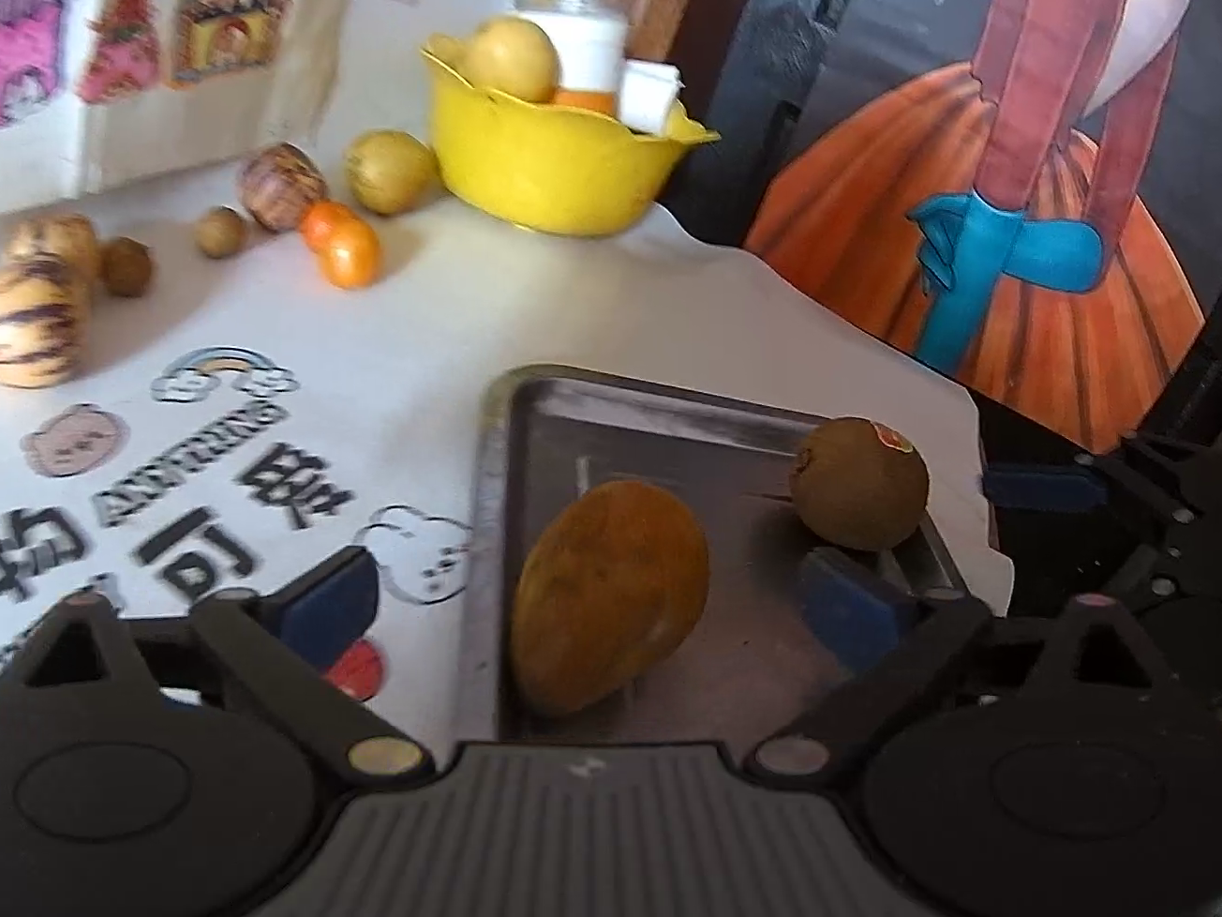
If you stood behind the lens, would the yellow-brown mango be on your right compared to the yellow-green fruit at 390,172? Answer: yes
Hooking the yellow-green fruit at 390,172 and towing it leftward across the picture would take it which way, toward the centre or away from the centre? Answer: away from the centre
